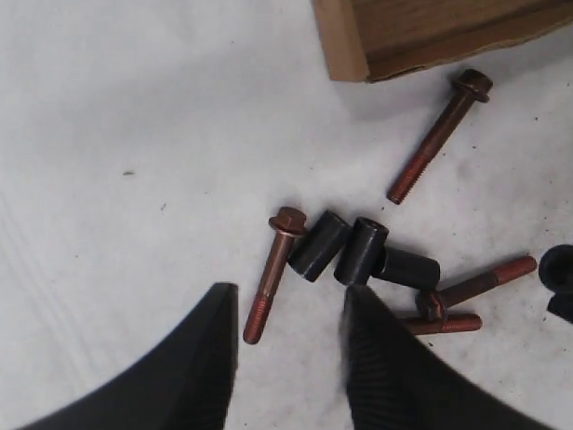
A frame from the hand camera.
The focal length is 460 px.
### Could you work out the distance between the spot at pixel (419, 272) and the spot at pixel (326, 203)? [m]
0.061 m

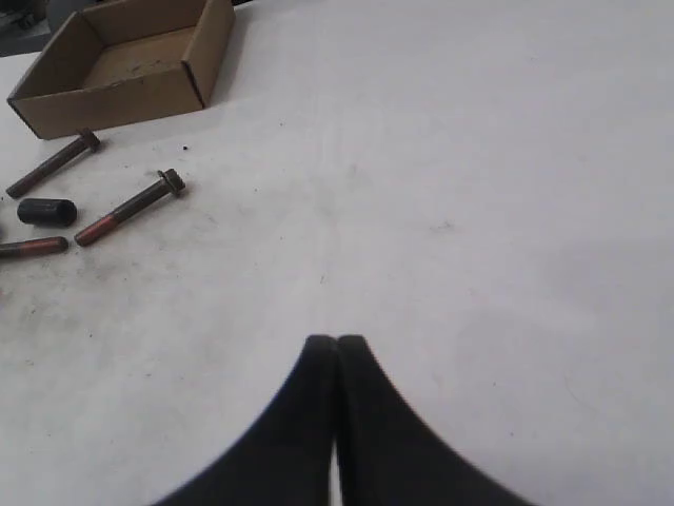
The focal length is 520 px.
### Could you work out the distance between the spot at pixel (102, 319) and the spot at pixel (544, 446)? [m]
0.225 m

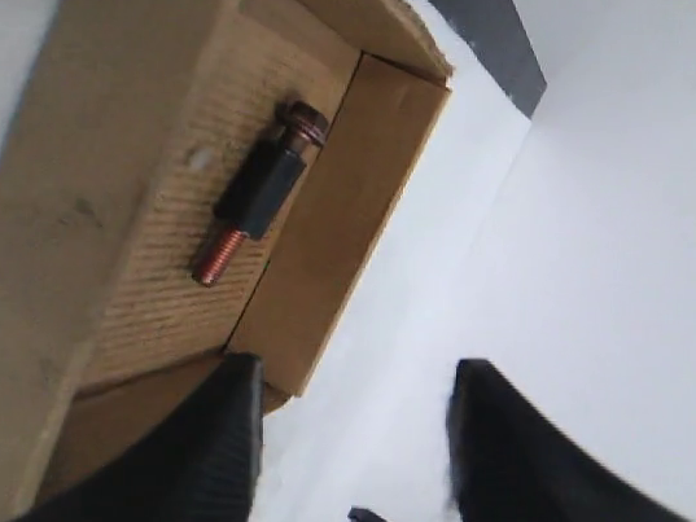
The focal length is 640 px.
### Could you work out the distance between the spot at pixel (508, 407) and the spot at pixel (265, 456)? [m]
0.351 m

